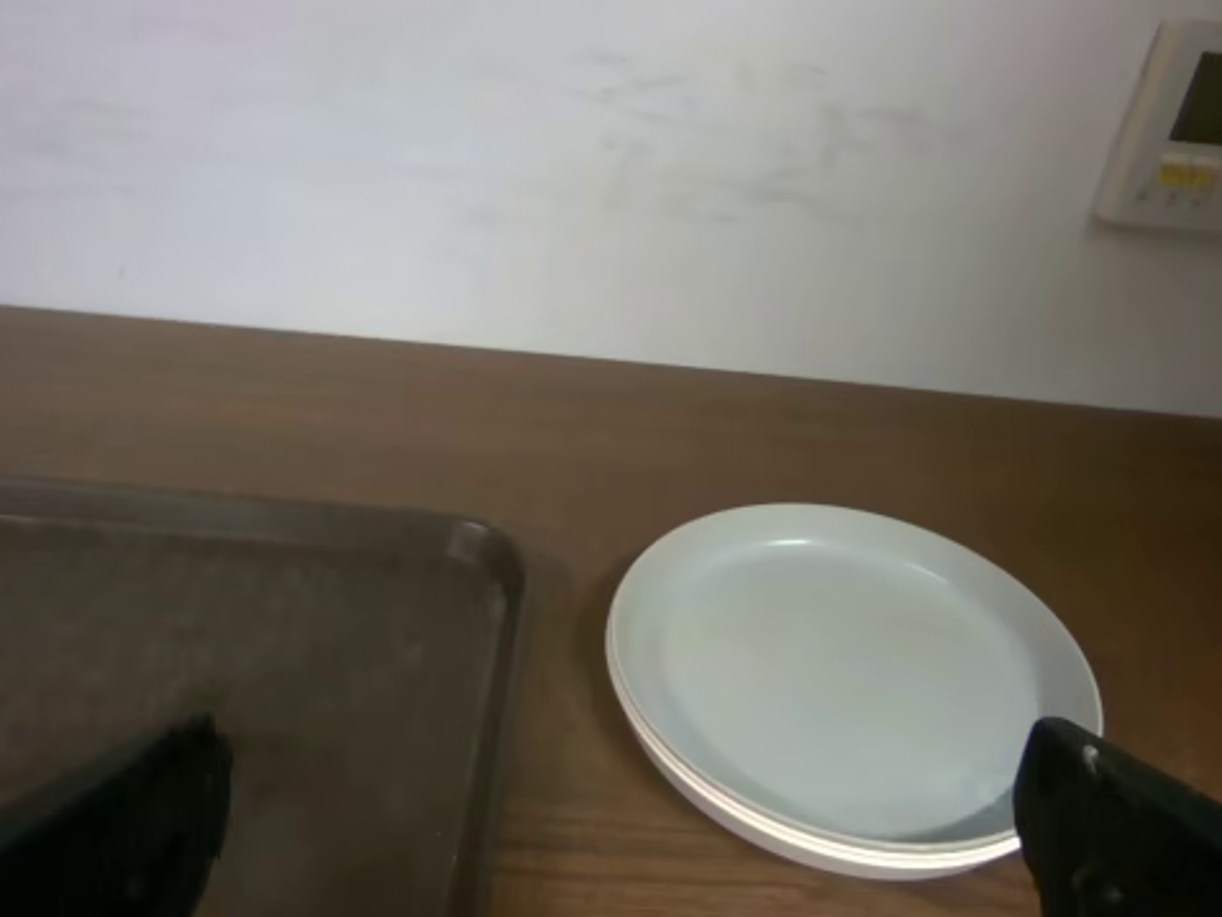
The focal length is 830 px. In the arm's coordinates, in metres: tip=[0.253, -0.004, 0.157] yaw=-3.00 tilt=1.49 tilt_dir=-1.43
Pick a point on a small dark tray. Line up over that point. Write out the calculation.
Small dark tray: at (47, 613)
Going straight down, the gripper lands: below the picture
Error right in the picture ~ -0.221 m
Error up in the picture ~ 0.194 m
Picture right, in the arm's axes = (cos(yaw), sin(yaw)) = (cos(-3.00), sin(-3.00)) = (-0.990, -0.141)
Picture up, in the arm's axes = (-sin(yaw), cos(yaw)) = (0.141, -0.990)
Move = error right * picture right + error up * picture up = -0.221 * (-0.990, -0.141) + 0.194 * (0.141, -0.990) = (0.246, -0.161) m
New position = tip + move = (0.253, -0.004) + (0.246, -0.161) = (0.499, -0.165) m
Length of the move = sqrt(0.246**2 + (-0.161)**2) = 0.294 m
Lined up before moving (within 0.02 m)? 0.294 >= 0.02, so no
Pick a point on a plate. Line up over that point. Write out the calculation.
Plate: at (844, 664)
Going straight down, the gripper lands: below the picture
Error right in the picture ~ 0.111 m
Error up in the picture ~ 0.201 m
Picture right, in the arm's axes = (cos(yaw), sin(yaw)) = (cos(-3.00), sin(-3.00)) = (-0.990, -0.141)
Picture up, in the arm's axes = (-sin(yaw), cos(yaw)) = (0.141, -0.990)
Move = error right * picture right + error up * picture up = 0.111 * (-0.990, -0.141) + 0.201 * (0.141, -0.990) = (-0.082, -0.215) m
New position = tip + move = (0.253, -0.004) + (-0.082, -0.215) = (0.171, -0.219) m
Length of the move = sqrt((-0.082)**2 + (-0.215)**2) = 0.230 m
Lined up before moving (within 0.02 m)? 0.230 >= 0.02, so no
